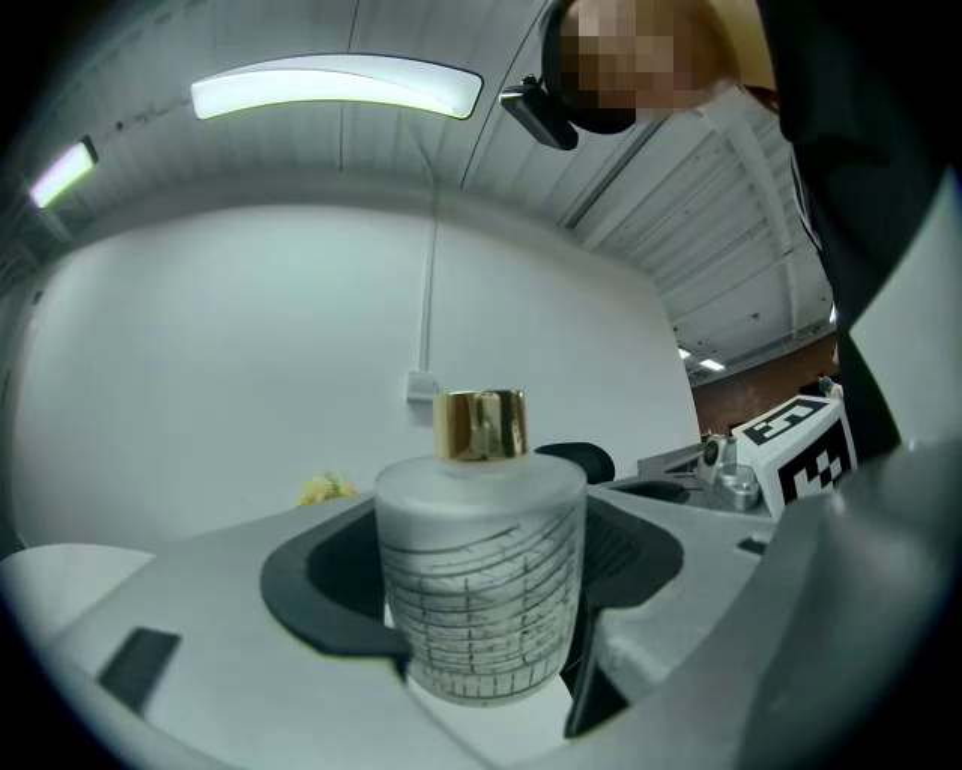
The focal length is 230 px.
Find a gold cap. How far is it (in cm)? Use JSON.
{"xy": [478, 426], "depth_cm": 7.0}
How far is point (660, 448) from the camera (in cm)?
103.8
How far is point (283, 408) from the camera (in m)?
0.502
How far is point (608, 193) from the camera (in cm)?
110.5
